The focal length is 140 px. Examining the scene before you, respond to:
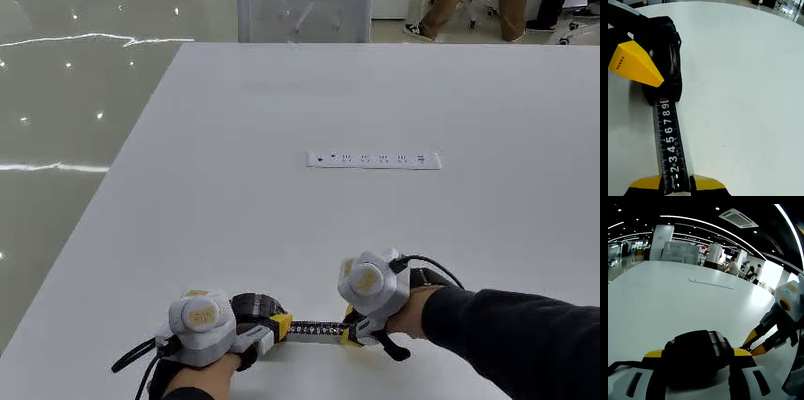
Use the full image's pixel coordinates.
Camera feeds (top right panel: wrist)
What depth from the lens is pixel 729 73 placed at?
20.5cm

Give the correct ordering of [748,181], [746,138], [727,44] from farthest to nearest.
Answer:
[727,44] > [746,138] > [748,181]

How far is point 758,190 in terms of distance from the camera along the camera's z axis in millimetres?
119

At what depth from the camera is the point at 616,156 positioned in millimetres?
112

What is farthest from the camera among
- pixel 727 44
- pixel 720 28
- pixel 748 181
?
pixel 720 28

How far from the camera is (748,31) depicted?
0.31 metres

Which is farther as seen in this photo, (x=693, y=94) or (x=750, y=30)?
(x=750, y=30)

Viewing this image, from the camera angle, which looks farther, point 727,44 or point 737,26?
point 737,26

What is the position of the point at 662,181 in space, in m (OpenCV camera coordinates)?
(-0.031, 0.065, 0.087)

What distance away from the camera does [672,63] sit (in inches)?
5.19

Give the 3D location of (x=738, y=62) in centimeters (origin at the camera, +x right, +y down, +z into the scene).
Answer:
(5.8, -6.2, 22.6)

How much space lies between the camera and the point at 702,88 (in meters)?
0.18

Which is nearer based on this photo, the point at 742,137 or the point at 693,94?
the point at 742,137

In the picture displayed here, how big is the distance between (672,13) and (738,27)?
0.18 meters

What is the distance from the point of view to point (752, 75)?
21.3cm

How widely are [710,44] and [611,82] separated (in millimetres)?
184

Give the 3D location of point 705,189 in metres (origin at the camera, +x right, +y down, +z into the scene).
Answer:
(0.003, 0.061, 0.076)

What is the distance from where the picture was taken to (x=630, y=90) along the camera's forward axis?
0.534ft

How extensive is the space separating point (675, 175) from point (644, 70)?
9.6 centimetres

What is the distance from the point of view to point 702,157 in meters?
0.13

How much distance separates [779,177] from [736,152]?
0.07m

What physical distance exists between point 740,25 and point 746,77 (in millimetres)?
209

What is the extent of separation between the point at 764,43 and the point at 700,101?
0.24 metres
